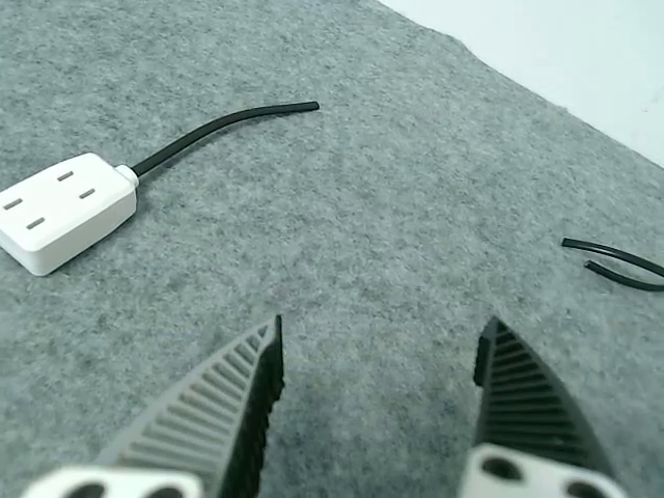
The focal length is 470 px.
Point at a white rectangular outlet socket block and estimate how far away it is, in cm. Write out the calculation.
Pixel: (70, 204)
Opposite edges: (42, 171), (90, 245)
Size in the image = sqrt((90 - 42)^2 + (245 - 171)^2) = 88 px
True size ≈ 3.3 cm
Depth = focal length * true size / size in the image = 470 * 3.3 / 88 = 17.6 cm
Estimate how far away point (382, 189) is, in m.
0.258
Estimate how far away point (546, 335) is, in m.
0.236
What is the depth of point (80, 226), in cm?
17.4
